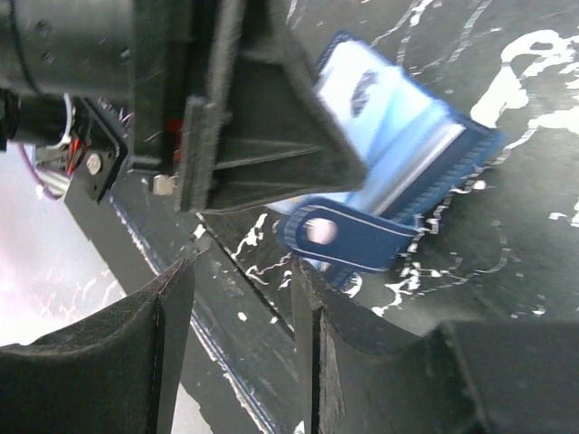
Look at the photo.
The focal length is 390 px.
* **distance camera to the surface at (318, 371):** 3 inches
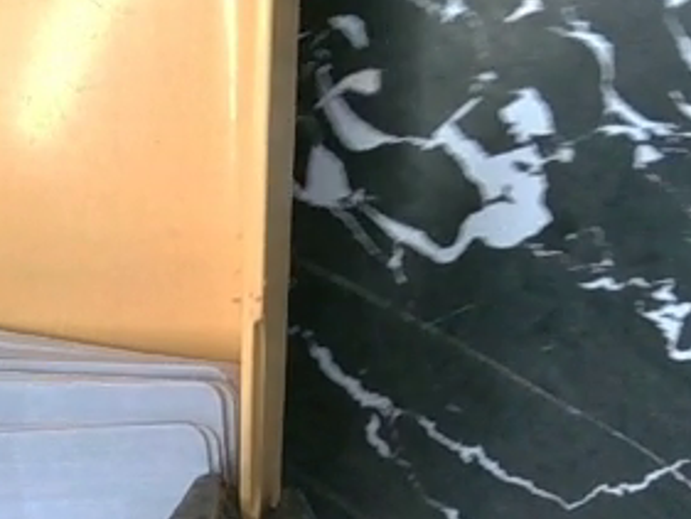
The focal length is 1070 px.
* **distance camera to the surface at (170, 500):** 6 inches
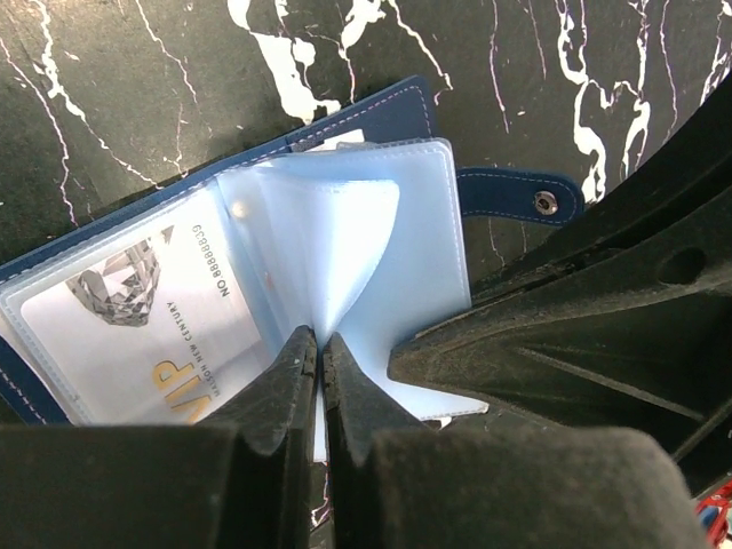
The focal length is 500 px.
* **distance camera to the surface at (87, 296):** 5 inches
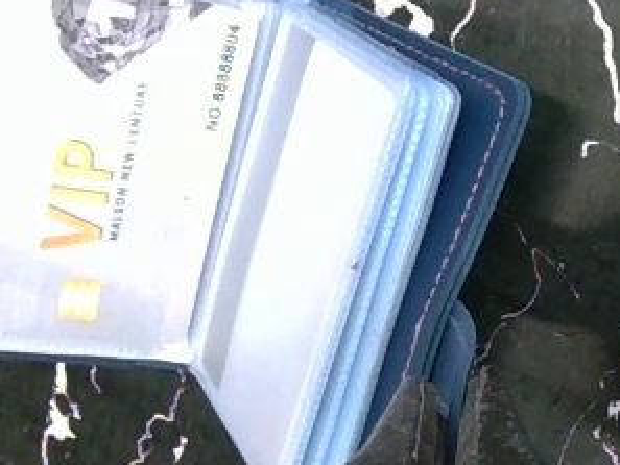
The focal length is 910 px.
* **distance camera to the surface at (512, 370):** 8 inches
